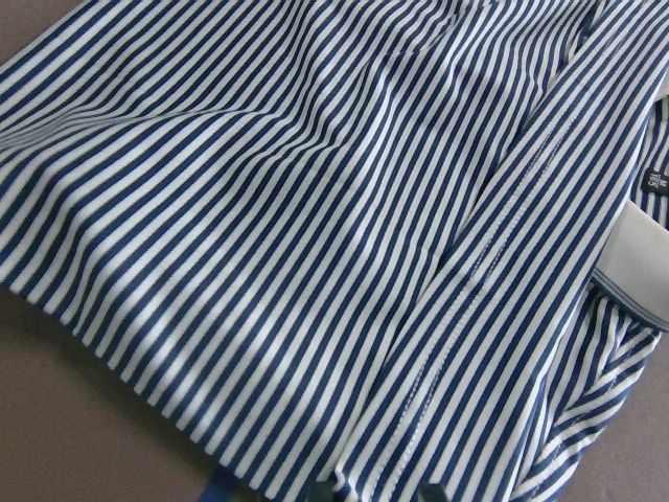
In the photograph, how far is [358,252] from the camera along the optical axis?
21.0 cm

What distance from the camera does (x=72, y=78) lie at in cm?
22.1

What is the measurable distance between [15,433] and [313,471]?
0.341 ft

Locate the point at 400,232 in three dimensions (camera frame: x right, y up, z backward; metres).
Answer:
(0.030, 0.008, -0.222)

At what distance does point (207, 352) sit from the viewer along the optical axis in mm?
179

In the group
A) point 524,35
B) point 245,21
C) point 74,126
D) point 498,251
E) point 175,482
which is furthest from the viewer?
point 524,35

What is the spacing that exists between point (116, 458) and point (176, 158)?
117mm

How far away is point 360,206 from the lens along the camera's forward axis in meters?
0.22

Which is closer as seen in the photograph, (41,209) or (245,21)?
(41,209)

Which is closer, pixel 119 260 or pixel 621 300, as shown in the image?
pixel 119 260

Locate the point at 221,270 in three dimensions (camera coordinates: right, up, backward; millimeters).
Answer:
(-46, -8, -192)

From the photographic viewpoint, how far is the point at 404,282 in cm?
21.1

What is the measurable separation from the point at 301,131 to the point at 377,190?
48 millimetres

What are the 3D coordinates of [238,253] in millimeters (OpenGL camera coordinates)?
(-40, -2, -198)

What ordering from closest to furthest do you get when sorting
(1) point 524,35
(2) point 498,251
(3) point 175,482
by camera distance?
1. (3) point 175,482
2. (2) point 498,251
3. (1) point 524,35

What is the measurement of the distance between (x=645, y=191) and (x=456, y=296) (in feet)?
0.47

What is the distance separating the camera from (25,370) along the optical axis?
0.571ft

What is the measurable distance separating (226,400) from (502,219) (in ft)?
0.48

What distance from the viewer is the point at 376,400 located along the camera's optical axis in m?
0.19

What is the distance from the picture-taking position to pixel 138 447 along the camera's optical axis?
0.17 m

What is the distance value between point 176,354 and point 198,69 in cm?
14.1

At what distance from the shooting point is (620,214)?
23.9 cm

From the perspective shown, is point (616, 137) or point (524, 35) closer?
point (616, 137)
